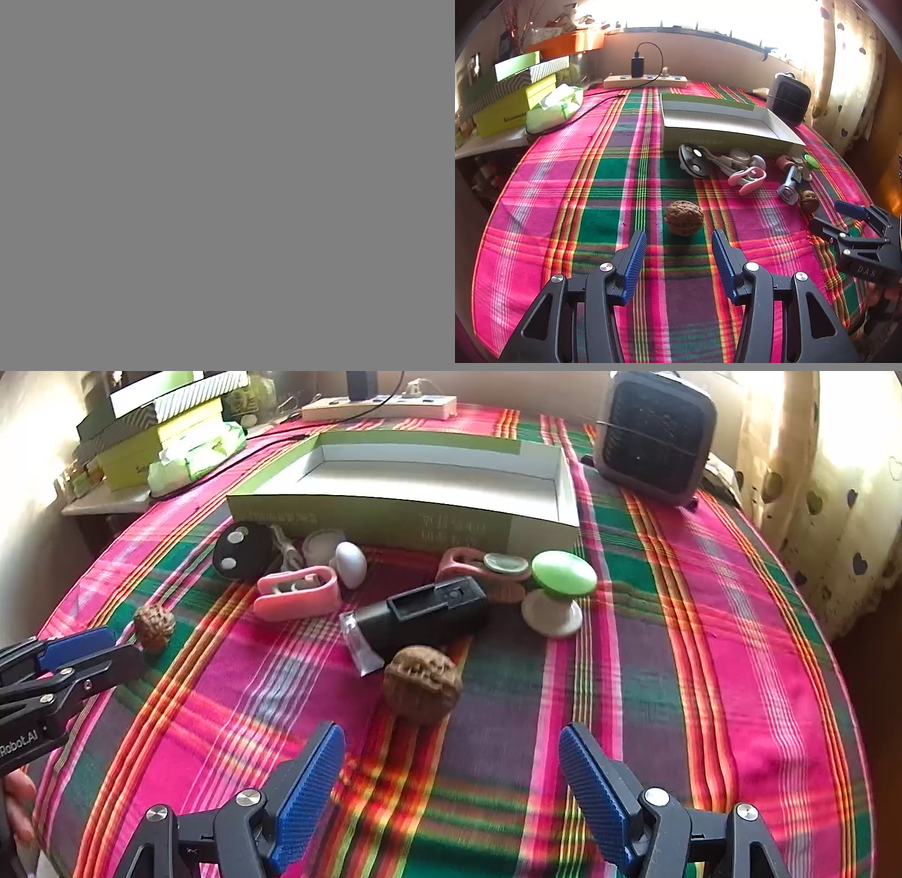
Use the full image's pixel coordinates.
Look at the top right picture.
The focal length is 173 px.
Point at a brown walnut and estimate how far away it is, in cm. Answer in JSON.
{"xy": [683, 218], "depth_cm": 12.7}
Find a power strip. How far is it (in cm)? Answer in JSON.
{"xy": [644, 80], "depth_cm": 42.4}
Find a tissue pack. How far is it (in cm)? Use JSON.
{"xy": [553, 109], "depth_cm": 22.1}
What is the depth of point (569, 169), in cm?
18.2
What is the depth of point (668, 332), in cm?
8.9
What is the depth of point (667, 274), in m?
0.12
